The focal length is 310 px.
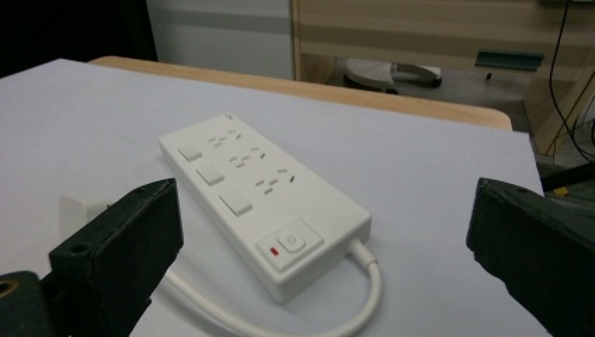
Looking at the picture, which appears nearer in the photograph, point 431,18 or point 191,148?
point 191,148

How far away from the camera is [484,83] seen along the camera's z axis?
1860mm

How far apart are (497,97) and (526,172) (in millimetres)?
1745

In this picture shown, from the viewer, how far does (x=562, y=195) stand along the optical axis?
1.085 metres

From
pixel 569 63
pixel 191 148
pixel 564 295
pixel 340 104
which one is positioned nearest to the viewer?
pixel 564 295

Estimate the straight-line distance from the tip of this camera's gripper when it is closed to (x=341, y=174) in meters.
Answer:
0.182

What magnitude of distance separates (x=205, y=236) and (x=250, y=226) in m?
0.049

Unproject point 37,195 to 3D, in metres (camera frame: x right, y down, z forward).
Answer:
(-0.243, 0.026, 0.283)

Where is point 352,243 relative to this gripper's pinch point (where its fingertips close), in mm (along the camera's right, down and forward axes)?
(30, 46, 99)

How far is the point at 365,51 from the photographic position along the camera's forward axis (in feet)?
4.538

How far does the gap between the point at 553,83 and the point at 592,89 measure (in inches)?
5.26

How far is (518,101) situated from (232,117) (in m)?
1.873

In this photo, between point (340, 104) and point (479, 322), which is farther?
point (340, 104)

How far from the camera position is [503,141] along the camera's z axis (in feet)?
1.061

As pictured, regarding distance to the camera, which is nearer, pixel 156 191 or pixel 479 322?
pixel 156 191

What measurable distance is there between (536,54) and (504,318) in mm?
1326

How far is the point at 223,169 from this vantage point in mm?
264

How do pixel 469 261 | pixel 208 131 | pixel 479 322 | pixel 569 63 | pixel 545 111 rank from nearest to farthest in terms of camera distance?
pixel 479 322, pixel 469 261, pixel 208 131, pixel 569 63, pixel 545 111

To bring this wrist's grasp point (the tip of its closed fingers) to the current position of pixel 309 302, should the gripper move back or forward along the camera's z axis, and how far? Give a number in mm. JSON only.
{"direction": "forward", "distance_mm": 81}

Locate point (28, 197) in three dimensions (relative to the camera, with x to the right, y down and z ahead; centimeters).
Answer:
(-25.0, 2.7, 28.2)

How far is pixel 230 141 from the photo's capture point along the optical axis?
300 mm

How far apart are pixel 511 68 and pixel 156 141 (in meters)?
1.351

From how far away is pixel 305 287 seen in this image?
0.199 metres

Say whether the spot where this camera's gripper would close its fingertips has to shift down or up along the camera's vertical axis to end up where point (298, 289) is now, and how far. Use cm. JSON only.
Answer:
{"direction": "down", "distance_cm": 7.2}

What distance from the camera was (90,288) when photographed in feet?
0.187

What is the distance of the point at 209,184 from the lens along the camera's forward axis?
248 mm

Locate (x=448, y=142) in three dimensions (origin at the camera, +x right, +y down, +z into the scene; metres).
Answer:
(0.162, -0.027, 0.326)
